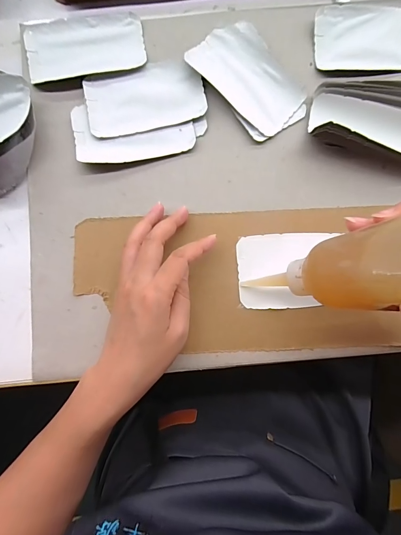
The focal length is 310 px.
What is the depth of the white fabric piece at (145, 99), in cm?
31.3
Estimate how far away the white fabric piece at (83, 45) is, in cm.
31.6
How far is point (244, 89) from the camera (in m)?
0.304
